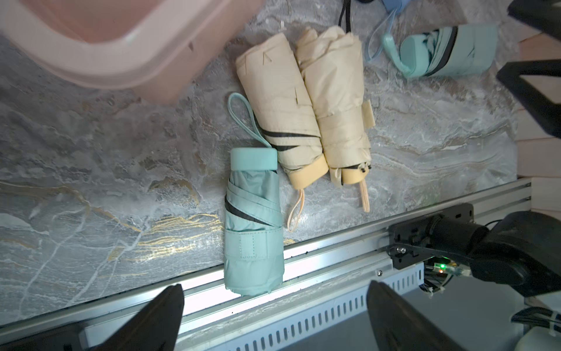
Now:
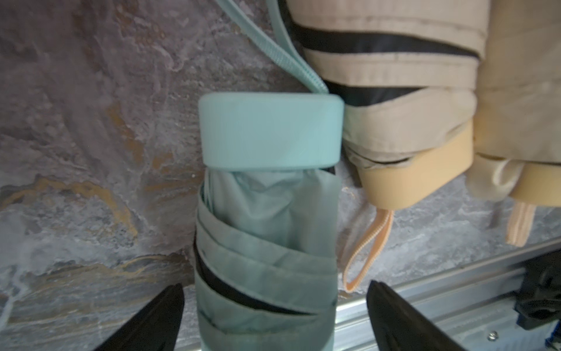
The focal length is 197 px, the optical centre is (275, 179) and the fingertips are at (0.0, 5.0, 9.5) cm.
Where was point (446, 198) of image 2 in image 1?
[333, 190]
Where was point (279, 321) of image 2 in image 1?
[259, 226]
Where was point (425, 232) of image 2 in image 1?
[326, 207]
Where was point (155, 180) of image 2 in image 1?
[208, 179]
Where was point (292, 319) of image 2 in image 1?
[263, 226]
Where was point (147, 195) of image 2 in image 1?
[204, 185]
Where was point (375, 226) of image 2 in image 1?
[298, 198]
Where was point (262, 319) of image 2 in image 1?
[252, 225]
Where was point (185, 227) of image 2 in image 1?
[218, 200]
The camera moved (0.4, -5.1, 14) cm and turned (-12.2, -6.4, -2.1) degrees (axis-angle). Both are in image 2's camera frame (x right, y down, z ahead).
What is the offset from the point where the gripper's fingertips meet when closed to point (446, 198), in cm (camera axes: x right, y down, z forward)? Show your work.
In image 1: (333, 190)
Lens distortion: small
With the camera's turn undone = (333, 190) rotated by (12.2, 6.4, 2.1) degrees = (359, 150)
Parallax in x = 359 - 446 = -87 px
Pixels from centre = 359 - 275 = 84 px
Depth = (focal length * move right - pixels from centre * move ahead) / parallax = (197 * 0.4 - 84 * 14) / (-87) = (78.8 - 1176) / (-87) = -1097.2 / (-87) = 12.6 cm
Right of the camera = (x - centre x) * depth / focal length = (446 - 275) * 12.6 / 197 = 10.9 cm
Down from the camera = (y - centre y) * depth / focal length = (198 - 179) * 12.6 / 197 = 1.2 cm
Offset = (right, down, depth) - fingertips = (10.9, 1.2, 12.6) - (0.0, 5.0, 9.5) = (10.9, -3.8, 3.1) cm
Between the fingers? no
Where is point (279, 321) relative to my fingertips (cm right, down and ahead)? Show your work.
In image 1: (259, 226)
Lens distortion: small
With the camera's turn undone = (259, 226) rotated by (12.2, 6.4, 2.1) degrees = (280, 183)
Parallax in y = 183 - 321 = -138 px
Pixels from centre = 183 - 179 = 4 px
Depth = (focal length * move down - pixels from centre * move ahead) / parallax = (197 * (-5.1) - 4 * 14) / (-138) = (-1004.7 - 56) / (-138) = -1060.7 / (-138) = 7.7 cm
Right of the camera ≈ 0.2 cm
Down from the camera ≈ 5.2 cm
Offset = (right, down, depth) - fingertips = (0.2, 5.2, 7.7) - (0.0, 5.0, 9.5) = (0.2, 0.2, -1.8) cm
Between the fingers? yes
